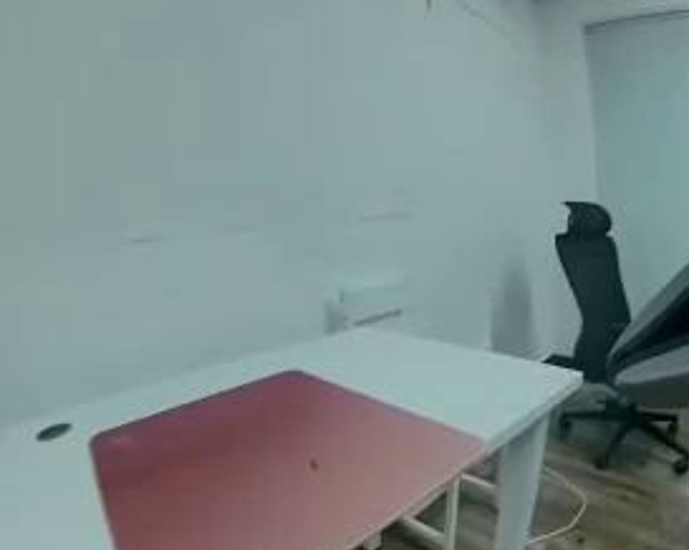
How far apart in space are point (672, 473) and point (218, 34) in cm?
237.3

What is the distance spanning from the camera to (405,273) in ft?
4.663

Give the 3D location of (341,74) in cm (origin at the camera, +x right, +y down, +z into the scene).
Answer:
(-0.4, -65.7, 123.7)

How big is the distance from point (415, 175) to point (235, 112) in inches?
28.12

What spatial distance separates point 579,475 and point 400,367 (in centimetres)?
133.7

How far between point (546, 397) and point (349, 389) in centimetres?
30.6

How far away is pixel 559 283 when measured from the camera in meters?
2.468

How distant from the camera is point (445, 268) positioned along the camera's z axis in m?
1.591

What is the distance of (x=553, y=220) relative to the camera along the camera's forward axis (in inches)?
93.83

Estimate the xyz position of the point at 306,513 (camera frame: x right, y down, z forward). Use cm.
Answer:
(-3.4, 21.2, 29.5)

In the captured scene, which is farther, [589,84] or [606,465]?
[589,84]

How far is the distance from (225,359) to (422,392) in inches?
23.06

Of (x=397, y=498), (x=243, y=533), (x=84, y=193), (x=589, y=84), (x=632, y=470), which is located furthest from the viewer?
(x=589, y=84)

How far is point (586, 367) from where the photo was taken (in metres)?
1.509

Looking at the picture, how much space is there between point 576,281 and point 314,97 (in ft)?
4.217

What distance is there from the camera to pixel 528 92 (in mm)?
2162

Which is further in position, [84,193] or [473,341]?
[473,341]

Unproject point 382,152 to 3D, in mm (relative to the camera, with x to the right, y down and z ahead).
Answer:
(130, -427, 1349)

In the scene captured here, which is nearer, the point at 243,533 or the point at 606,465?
the point at 243,533

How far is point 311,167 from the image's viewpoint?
45.41 inches

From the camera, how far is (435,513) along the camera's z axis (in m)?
1.232

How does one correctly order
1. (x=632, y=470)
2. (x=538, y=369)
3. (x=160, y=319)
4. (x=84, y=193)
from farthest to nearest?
(x=632, y=470), (x=160, y=319), (x=84, y=193), (x=538, y=369)

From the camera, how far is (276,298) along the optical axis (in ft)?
3.489
